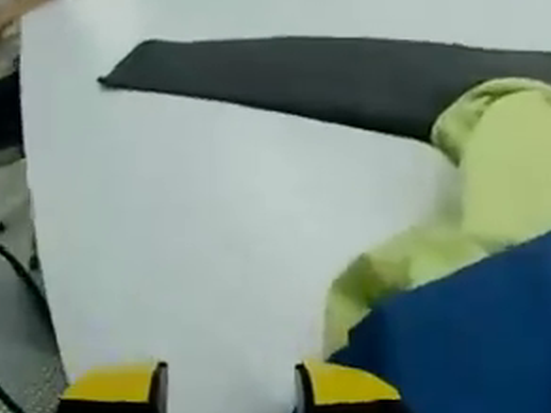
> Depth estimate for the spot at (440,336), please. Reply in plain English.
12.0 cm.
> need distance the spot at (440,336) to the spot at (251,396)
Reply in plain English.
Best guess: 7.7 cm.
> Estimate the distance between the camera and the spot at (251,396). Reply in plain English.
Its depth is about 14.8 cm.
